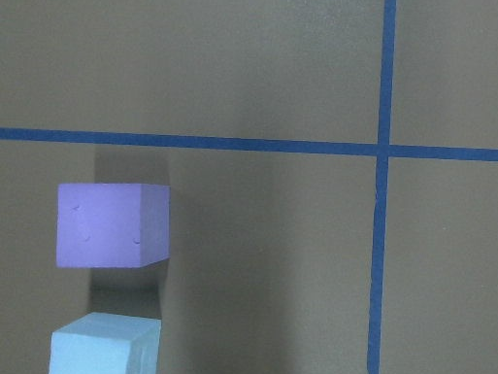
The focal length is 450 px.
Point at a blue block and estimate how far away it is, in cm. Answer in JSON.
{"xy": [104, 353], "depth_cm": 31.9}
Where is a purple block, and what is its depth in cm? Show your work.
Position in the image: (113, 224)
Opposite edges: (57, 225), (168, 225)
Size in pixels = 168 - 57 = 111 px
Actual size ≈ 8.2 cm
Depth = focal length * actual size / size in pixels = 450 * 8.2 / 111 = 33.2 cm
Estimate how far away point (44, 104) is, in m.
0.393
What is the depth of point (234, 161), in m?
0.388
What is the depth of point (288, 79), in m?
0.389
